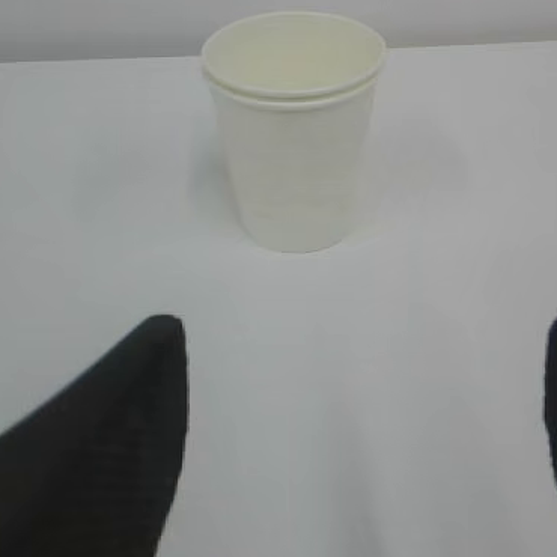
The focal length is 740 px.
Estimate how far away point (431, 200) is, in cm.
35.5
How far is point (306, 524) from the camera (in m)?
0.223
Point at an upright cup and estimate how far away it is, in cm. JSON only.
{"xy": [292, 130], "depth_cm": 27.6}
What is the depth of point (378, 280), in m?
0.310
